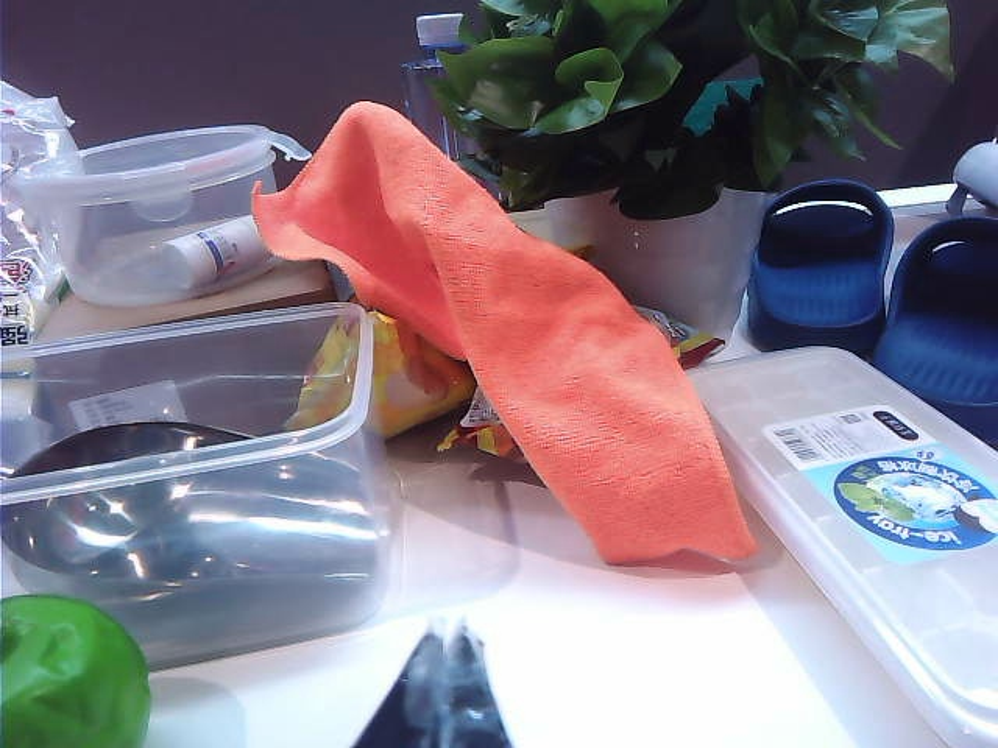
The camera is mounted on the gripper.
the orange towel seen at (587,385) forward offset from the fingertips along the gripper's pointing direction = 21.6 cm
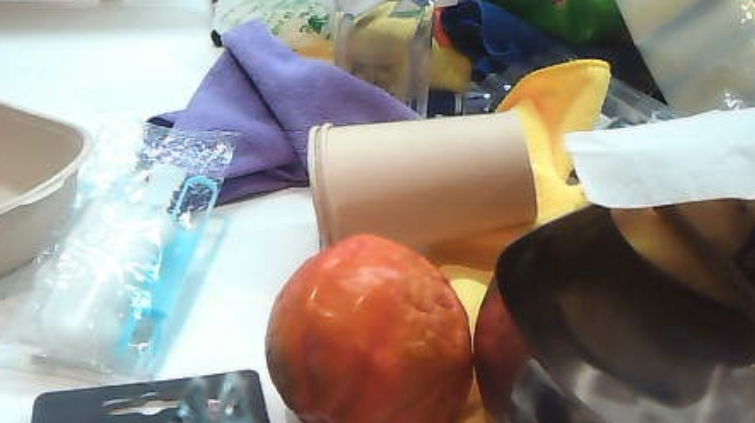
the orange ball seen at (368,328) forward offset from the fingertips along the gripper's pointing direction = 12.5 cm
